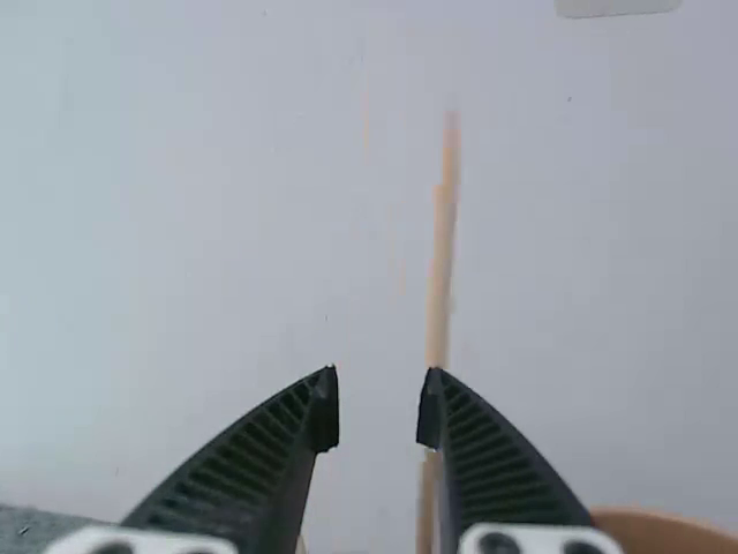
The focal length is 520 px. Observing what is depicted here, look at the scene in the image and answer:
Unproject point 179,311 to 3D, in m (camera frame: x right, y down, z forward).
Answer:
(-0.144, 0.024, 0.373)

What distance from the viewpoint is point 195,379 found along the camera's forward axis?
384 millimetres

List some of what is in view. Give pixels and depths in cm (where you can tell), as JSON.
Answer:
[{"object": "blurred chopstick", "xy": [441, 254], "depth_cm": 30.6}, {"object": "paper cups", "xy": [680, 536]}, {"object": "pale wall", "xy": [173, 173], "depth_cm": 34.6}]

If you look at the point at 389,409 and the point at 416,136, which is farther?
the point at 389,409

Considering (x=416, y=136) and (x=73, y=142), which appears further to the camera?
(x=73, y=142)

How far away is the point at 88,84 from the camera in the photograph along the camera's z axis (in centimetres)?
34.8

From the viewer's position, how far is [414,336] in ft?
1.064

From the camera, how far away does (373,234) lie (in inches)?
12.45

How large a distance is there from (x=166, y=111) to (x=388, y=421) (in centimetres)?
24.8

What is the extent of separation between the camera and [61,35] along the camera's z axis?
344 millimetres

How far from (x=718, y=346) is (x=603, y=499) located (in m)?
0.114

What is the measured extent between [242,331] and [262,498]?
28.8 cm

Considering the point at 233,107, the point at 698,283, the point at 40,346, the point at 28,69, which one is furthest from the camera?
the point at 40,346

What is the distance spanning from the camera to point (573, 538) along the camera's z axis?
7.4cm

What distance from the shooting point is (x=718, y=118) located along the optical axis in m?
0.251

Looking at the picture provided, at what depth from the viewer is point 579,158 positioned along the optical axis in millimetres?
273

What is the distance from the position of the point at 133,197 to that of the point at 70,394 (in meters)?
0.183

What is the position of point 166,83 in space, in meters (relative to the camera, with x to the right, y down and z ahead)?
(-0.135, -0.123, 0.331)
